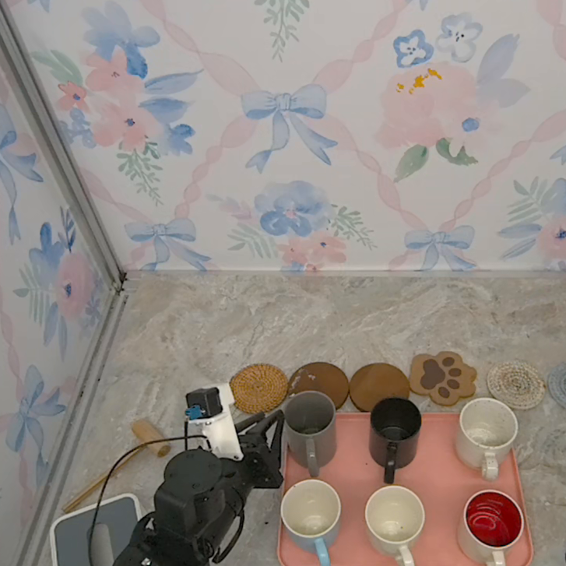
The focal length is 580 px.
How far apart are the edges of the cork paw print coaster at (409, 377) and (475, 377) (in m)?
0.120
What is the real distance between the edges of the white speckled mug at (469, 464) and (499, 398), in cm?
11.5
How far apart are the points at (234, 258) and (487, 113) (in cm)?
57.8
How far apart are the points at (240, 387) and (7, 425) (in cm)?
36.4
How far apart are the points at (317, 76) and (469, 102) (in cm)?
25.9
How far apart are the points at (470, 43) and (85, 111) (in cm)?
64.6
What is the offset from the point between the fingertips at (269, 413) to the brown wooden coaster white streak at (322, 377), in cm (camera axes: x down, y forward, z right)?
-2.7, 27.8, 5.3
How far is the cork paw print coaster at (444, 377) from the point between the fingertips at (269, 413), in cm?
39.5
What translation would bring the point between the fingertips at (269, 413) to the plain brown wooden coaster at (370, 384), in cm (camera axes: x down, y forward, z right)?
-1.6, 26.9, 13.9
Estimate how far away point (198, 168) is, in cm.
106.8
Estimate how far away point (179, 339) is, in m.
1.127
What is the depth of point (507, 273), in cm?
125.4
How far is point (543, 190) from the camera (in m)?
1.108
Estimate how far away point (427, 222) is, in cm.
117.5
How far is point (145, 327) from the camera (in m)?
1.145
